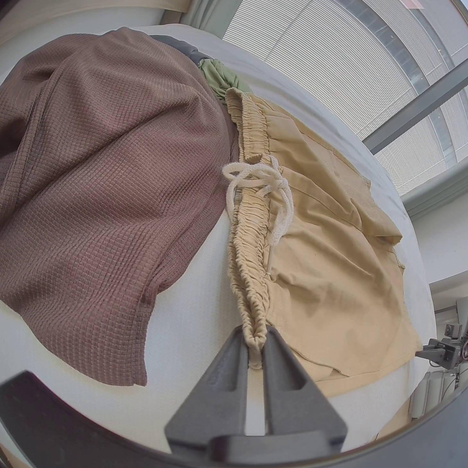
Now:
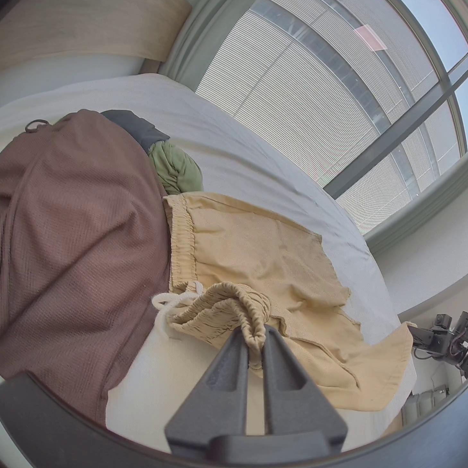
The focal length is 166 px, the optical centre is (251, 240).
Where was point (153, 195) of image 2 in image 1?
[210, 97]
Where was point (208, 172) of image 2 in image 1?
hidden
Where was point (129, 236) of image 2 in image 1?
[191, 119]
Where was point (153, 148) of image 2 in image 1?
[202, 63]
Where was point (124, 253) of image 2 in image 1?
[186, 133]
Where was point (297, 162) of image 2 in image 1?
[333, 111]
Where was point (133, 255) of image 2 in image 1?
[196, 138]
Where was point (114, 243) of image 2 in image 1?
[175, 121]
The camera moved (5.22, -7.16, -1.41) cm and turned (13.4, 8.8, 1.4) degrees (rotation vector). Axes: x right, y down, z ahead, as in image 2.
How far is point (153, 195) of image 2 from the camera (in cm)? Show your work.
Same point in image 1: (210, 97)
Lens distortion: too large to triangulate
Estimated depth ≈ 20.1 cm
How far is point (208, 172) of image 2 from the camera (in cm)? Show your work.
Same point in image 1: hidden, so can't triangulate
Estimated depth ≈ 36.2 cm
